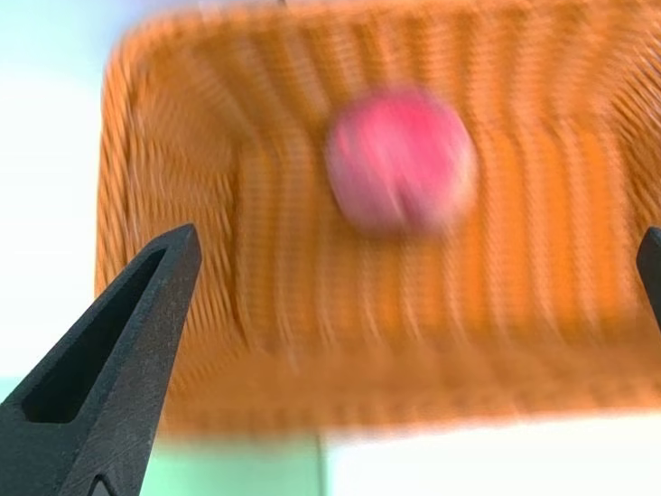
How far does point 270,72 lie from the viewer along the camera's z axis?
1.025 feet

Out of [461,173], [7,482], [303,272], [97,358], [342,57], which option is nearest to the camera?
[7,482]

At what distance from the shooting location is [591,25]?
270mm

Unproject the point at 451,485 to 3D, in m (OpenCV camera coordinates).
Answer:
(0.066, 0.128, 0.308)

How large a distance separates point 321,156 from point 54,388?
0.939 feet

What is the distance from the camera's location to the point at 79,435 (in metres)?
0.071

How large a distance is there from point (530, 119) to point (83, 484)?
321 millimetres

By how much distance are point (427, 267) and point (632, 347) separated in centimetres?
11.4

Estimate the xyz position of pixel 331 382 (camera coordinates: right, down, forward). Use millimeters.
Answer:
(1, 64, 274)

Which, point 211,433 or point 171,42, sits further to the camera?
point 171,42

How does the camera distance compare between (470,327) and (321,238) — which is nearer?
(470,327)

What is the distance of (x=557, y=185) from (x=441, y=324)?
0.104 m

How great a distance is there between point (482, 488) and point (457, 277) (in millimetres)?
115

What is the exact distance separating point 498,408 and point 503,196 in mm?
141

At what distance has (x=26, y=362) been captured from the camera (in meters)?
0.357

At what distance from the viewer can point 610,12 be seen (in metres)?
0.263

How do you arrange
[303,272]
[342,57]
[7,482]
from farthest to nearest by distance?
1. [303,272]
2. [342,57]
3. [7,482]

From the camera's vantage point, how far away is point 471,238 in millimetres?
328

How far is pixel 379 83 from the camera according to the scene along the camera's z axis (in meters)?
0.316

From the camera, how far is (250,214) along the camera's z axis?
35.6 centimetres

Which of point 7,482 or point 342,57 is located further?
point 342,57

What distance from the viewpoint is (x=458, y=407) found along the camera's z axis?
23.6cm

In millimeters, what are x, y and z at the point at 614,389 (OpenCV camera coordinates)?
(117, 58, 231)
